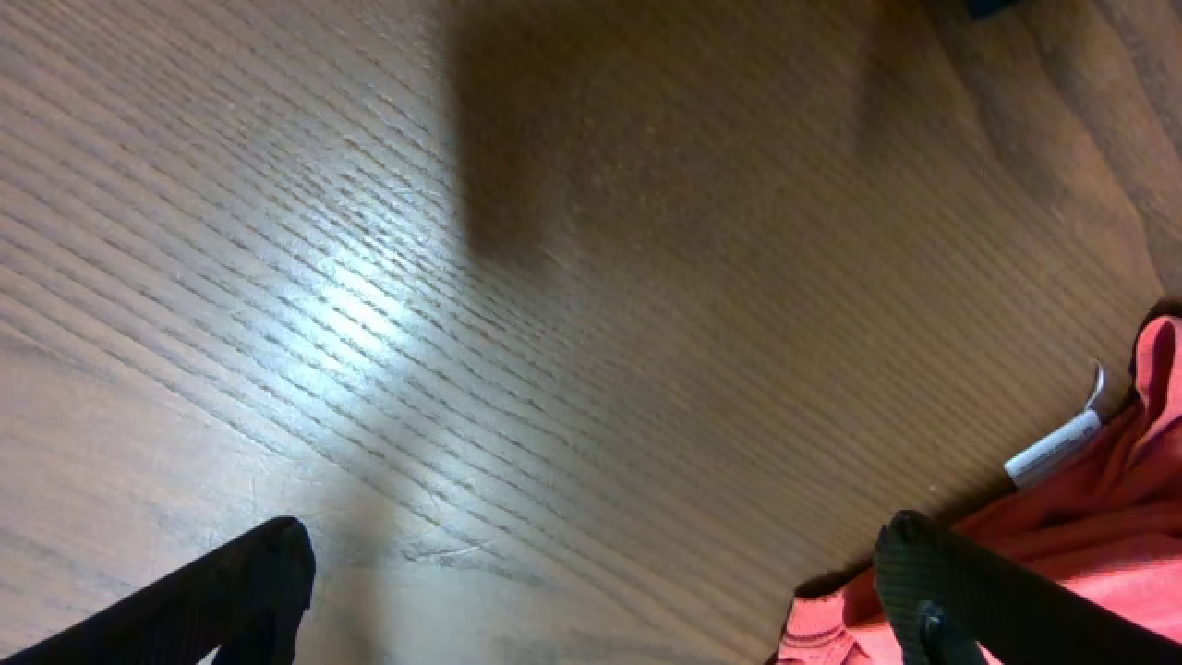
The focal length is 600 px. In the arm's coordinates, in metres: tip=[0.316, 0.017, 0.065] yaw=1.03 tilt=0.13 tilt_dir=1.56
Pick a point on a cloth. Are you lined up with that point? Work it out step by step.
Cloth: pixel (1090, 527)
Going straight down, the gripper lands at: (561, 348)
Gap right in the picture ≈ 0.173 m
Gap up in the picture ≈ -0.065 m
Picture right, in the arm's axes = (cos(yaw), sin(yaw)) = (cos(1.03), sin(1.03)) = (0.515, 0.857)
Picture up, in the arm's axes = (-sin(yaw), cos(yaw)) = (-0.857, 0.515)
Move = gap right × picture right + gap up × picture up = 0.173 × (0.515, 0.857) + (-0.065) × (-0.857, 0.515) = (0.145, 0.115) m
New position = tip + move = (0.316, 0.017) + (0.145, 0.115) = (0.461, 0.132) m
Distance to move = √(0.145² + 0.115²) = 0.185 m
Lined up (within 0.02 m)? 0.185 ≥ 0.02, so no
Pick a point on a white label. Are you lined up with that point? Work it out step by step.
White label: pixel (1040, 460)
Going straight down, the gripper lands at: (561, 348)
Gap right in the picture ≈ 0.158 m
Gap up in the picture ≈ -0.045 m
Picture right, in the arm's axes = (cos(yaw), sin(yaw)) = (cos(1.03), sin(1.03)) = (0.515, 0.857)
Picture up, in the arm's axes = (-sin(yaw), cos(yaw)) = (-0.857, 0.515)
Move = gap right × picture right + gap up × picture up = 0.158 × (0.515, 0.857) + (-0.045) × (-0.857, 0.515) = (0.120, 0.112) m
New position = tip + move = (0.316, 0.017) + (0.120, 0.112) = (0.436, 0.129) m
Distance to move = √(0.120² + 0.112²) = 0.164 m
Lined up (within 0.02 m)? 0.164 ≥ 0.02, so no
